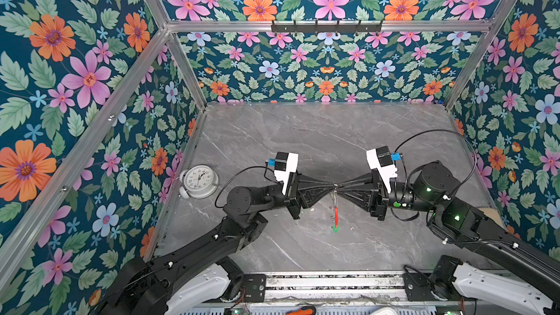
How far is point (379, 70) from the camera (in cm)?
112.9
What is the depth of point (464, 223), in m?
0.50
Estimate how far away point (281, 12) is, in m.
0.93
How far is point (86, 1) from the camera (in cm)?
64.7
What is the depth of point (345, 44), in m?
1.03
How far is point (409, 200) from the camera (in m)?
0.54
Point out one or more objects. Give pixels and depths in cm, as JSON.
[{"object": "white alarm clock", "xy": [197, 182], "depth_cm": 92.7}, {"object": "aluminium front rail", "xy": [368, 288], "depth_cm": 76.3}]
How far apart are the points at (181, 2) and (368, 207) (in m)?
0.89
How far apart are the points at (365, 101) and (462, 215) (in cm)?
81.6
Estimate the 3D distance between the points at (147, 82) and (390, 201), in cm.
85.9
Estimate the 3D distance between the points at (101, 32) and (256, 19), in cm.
45.9
